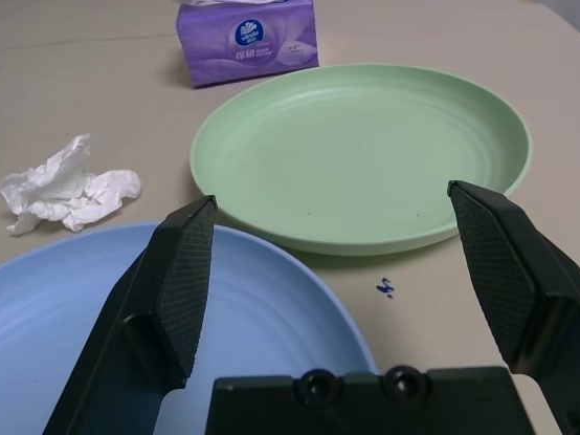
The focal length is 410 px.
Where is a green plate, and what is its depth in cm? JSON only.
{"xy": [360, 152], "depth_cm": 26.6}
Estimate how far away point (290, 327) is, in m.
0.169
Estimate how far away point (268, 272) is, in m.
0.184
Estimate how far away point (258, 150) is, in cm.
27.4
